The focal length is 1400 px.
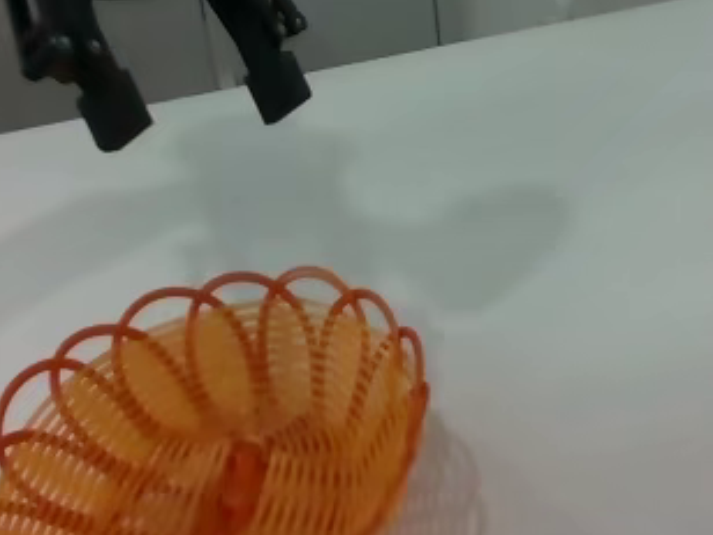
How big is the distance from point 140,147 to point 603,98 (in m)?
0.244

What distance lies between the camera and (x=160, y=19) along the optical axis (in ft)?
6.437

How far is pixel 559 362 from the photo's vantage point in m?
0.540

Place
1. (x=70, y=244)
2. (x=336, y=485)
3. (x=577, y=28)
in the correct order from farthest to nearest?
(x=577, y=28), (x=70, y=244), (x=336, y=485)

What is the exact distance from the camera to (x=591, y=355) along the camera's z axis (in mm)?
542

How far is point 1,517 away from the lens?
458 millimetres

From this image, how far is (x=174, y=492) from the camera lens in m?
0.484

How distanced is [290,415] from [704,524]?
14.8 centimetres

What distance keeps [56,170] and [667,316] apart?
32.6cm

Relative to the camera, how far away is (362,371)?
1.620 feet

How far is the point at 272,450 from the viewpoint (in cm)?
49.6

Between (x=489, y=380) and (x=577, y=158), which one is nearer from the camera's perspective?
(x=489, y=380)

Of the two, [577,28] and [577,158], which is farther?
[577,28]

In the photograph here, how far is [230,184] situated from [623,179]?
0.626ft

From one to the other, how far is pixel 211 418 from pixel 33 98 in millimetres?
1571

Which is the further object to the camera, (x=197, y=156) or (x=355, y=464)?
(x=197, y=156)

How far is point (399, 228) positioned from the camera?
25.05 inches

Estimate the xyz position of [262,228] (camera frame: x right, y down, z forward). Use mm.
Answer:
(-43, -18, 648)

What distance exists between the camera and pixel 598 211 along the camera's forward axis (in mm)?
634

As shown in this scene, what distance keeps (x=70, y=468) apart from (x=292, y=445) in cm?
7.5

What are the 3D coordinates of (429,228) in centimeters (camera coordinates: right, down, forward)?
(3.3, -1.8, 63.4)

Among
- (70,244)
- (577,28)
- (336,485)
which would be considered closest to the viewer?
(336,485)

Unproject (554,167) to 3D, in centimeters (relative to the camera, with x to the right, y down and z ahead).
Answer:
(9.6, -4.8, 67.2)
